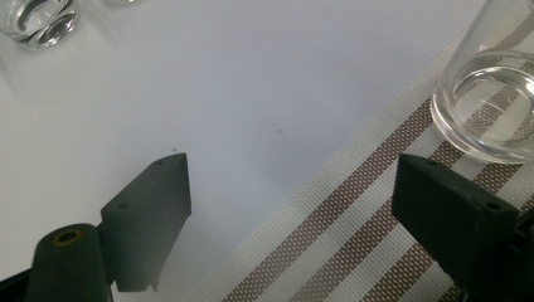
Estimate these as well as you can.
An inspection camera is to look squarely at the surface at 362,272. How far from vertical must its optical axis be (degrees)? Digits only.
0
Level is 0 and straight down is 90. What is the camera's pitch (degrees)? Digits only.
67
